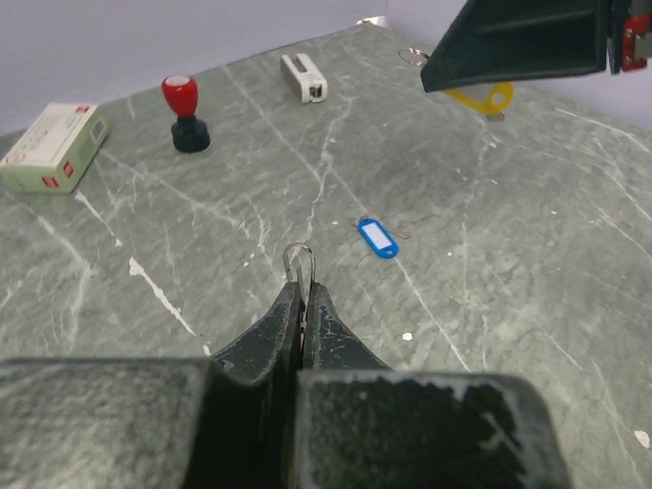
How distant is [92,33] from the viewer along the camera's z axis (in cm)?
48.4

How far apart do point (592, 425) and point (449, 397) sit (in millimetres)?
293

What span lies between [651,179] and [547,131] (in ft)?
0.41

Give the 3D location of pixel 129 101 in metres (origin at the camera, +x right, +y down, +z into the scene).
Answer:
(-0.255, -0.191, 0.517)

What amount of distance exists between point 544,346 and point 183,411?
32.0 cm

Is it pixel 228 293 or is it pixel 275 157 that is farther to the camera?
pixel 275 157

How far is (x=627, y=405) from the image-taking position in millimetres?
267

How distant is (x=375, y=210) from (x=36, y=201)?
1.080 ft

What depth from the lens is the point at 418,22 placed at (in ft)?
2.46

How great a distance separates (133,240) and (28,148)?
14.9cm

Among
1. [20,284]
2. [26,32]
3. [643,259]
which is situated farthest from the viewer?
[26,32]

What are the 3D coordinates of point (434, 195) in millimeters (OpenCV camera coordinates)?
(113, -54, 411)

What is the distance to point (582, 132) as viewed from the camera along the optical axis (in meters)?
0.51

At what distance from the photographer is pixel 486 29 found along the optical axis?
0.18 metres

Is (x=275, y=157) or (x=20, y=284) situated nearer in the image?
(x=20, y=284)

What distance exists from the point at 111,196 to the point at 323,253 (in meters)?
0.22

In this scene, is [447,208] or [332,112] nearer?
[447,208]

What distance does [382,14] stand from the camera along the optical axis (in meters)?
0.80

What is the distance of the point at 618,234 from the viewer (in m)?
0.38

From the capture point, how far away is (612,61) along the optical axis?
15.2 centimetres

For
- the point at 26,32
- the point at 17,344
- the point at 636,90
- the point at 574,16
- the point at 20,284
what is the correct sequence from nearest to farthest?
the point at 574,16 < the point at 17,344 < the point at 20,284 < the point at 26,32 < the point at 636,90

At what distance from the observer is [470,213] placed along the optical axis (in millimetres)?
394

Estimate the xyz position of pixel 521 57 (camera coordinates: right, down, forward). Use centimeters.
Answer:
(8.9, -8.6, 17.9)
